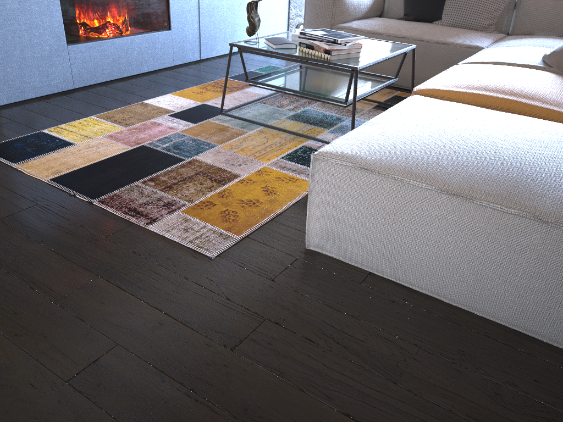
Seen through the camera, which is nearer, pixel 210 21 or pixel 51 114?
pixel 51 114

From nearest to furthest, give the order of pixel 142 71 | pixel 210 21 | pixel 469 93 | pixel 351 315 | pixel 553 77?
pixel 351 315 < pixel 469 93 < pixel 553 77 < pixel 142 71 < pixel 210 21

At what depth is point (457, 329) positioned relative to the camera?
134cm

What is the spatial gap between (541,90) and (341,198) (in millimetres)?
1160

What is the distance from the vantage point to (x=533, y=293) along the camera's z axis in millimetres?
1252

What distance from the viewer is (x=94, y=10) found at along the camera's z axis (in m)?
3.06

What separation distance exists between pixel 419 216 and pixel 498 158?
0.29 metres

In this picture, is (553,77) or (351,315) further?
(553,77)

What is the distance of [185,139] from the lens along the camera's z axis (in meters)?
2.44

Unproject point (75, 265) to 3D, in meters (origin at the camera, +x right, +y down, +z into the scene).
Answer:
(-0.64, 0.16, 1.51)

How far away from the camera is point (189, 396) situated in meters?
1.10

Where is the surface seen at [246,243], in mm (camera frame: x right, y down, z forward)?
(-121, 101, 1662)

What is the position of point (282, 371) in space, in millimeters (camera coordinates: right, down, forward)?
(3, 382, 1180)

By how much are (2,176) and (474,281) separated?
72.5 inches

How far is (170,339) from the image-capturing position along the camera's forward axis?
49.4 inches

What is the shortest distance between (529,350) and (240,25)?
12.2 feet

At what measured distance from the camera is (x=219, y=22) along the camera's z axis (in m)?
4.01

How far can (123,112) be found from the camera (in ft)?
9.02

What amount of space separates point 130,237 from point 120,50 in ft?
6.86

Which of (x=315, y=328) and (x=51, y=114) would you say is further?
(x=51, y=114)

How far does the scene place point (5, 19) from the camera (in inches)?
103

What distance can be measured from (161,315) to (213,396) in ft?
1.03

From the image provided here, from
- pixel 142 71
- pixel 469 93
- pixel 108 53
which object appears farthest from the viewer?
pixel 142 71
